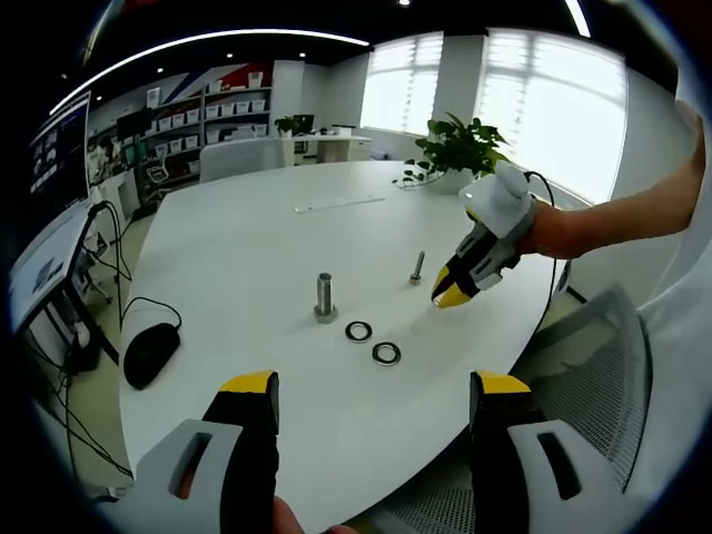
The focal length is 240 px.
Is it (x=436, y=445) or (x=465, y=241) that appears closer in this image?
(x=436, y=445)

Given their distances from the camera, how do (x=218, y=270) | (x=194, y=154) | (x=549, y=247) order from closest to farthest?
(x=549, y=247)
(x=218, y=270)
(x=194, y=154)

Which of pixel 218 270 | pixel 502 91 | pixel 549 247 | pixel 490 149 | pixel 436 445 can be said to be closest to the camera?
pixel 436 445

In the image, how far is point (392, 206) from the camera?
2.327ft

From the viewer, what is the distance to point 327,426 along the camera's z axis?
198 mm

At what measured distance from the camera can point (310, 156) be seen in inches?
143.16

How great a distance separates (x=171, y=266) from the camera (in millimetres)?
358

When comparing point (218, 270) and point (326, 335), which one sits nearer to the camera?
point (326, 335)

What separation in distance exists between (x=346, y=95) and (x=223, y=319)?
5012 mm

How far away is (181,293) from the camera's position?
12.11 inches

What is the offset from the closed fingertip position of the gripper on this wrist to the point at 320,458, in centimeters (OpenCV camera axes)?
(-5.0, 11.9, 5.2)

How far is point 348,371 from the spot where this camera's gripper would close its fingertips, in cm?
15.5

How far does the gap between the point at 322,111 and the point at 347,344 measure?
568.6 cm

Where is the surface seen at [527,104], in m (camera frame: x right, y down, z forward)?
(1.770, -1.881, 1.684)

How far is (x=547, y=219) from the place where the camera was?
8.33 inches

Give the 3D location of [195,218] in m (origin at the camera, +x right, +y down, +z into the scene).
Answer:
(-0.508, -0.154, 0.535)

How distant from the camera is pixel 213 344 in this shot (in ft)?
0.82

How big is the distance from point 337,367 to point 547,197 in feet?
8.67

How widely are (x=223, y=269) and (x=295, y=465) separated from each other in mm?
348

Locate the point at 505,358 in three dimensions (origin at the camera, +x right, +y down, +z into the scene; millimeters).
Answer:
(195, 126, 283)

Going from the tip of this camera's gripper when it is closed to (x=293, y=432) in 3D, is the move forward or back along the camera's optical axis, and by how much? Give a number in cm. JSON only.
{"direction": "forward", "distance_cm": 7.1}

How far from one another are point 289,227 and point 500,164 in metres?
0.46

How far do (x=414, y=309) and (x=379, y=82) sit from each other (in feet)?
14.39

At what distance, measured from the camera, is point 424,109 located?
280.2cm

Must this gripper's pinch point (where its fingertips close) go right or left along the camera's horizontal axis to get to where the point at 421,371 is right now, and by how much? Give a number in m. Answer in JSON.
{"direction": "right", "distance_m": 0.059}

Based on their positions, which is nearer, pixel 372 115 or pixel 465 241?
pixel 465 241

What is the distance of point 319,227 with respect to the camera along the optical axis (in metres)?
0.54
